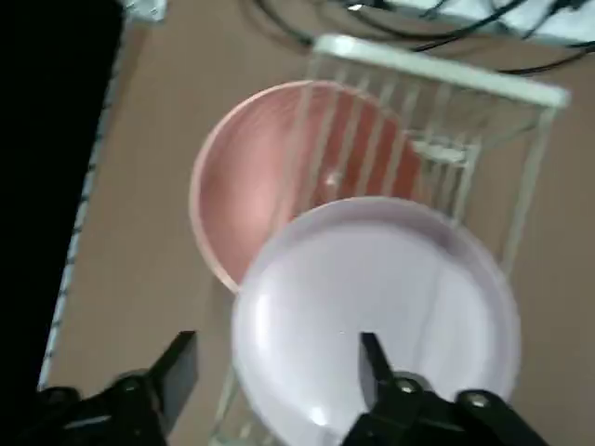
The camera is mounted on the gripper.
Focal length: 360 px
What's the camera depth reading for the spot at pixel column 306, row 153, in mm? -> 382 millimeters
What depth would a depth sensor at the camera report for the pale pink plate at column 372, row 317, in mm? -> 261 millimeters
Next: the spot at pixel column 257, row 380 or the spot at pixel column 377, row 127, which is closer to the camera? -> the spot at pixel column 257, row 380
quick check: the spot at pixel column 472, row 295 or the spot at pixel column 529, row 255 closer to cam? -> the spot at pixel column 472, row 295
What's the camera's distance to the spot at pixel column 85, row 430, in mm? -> 92 millimeters
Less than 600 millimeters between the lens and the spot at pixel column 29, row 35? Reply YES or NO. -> YES
